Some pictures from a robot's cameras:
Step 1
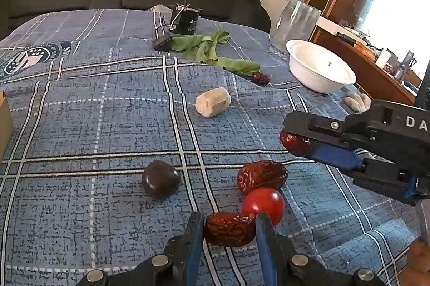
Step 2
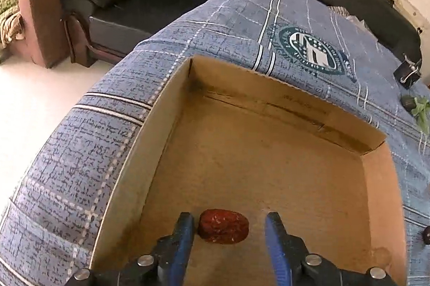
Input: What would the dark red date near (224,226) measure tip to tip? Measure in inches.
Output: 1.2 inches
